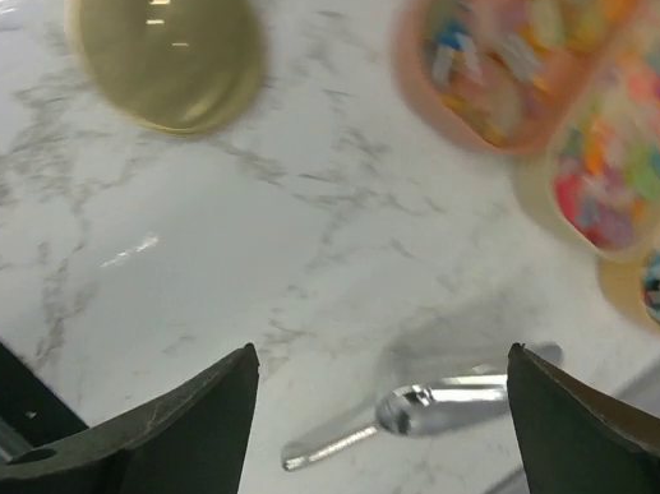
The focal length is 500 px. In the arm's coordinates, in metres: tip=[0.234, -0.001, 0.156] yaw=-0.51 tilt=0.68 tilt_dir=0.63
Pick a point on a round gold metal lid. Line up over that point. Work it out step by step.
Round gold metal lid: at (174, 58)
Where the gripper would land: (299, 271)
Gap right in the picture ≈ -0.056 m
Gap up in the picture ≈ 0.108 m
Picture right, in the arm's axes = (cos(yaw), sin(yaw)) = (cos(-0.51), sin(-0.51)) = (0.873, -0.488)
Picture up, in the arm's axes = (-sin(yaw), cos(yaw)) = (0.488, 0.873)
Move = gap right × picture right + gap up × picture up = -0.056 × (0.873, -0.488) + 0.108 × (0.488, 0.873) = (0.004, 0.122) m
Target = tip + move = (0.234, -0.001) + (0.004, 0.122) = (0.238, 0.121) m
Length of the move = √(0.004² + 0.122²) = 0.122 m
Lined up before moving (within 0.02 m)? 0.122 ≥ 0.02, so no
